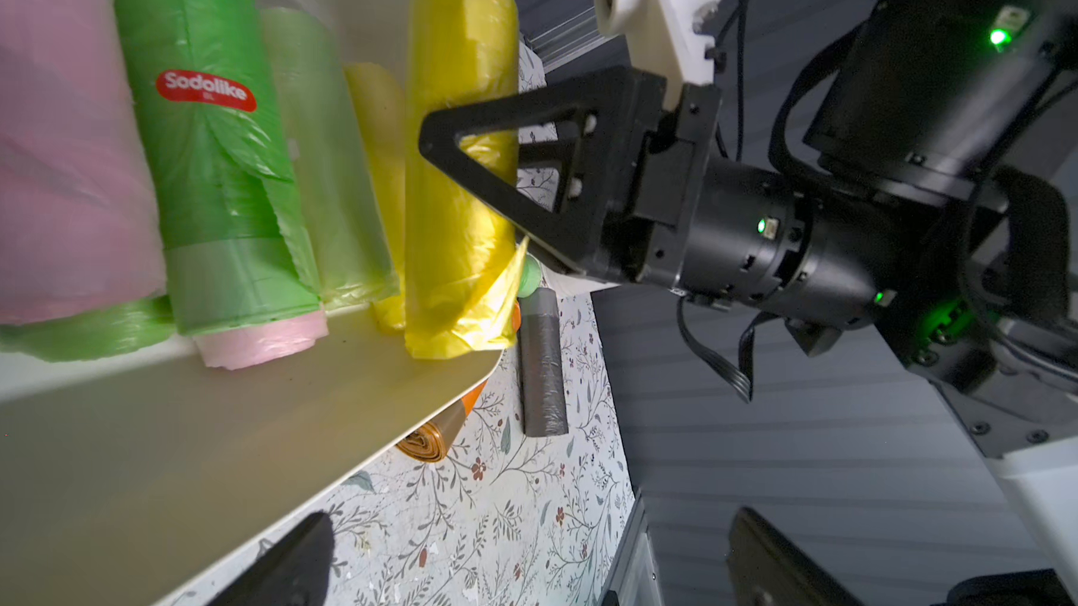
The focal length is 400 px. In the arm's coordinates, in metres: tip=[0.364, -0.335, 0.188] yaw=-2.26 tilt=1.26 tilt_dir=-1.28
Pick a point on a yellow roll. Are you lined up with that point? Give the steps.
Yellow roll: at (463, 253)
Where the gripper would land if lowered vertically: (190, 520)
Error right in the picture ≈ 0.008 m
Error up in the picture ≈ 0.087 m
Picture right, in the arm's axes = (cos(yaw), sin(yaw)) = (cos(-2.26), sin(-2.26)) = (-0.636, -0.772)
Picture up, in the arm's axes = (-sin(yaw), cos(yaw)) = (0.772, -0.636)
Move = error right · picture right + error up · picture up = 0.008 · (-0.636, -0.772) + 0.087 · (0.772, -0.636) = (0.062, -0.062) m
Goal = tip + move = (0.364, -0.335) + (0.062, -0.062) = (0.426, -0.397) m
Distance to move = √(0.062² + (-0.062)²) = 0.088 m
Lined up (within 0.02 m)? 0.088 ≥ 0.02, so no
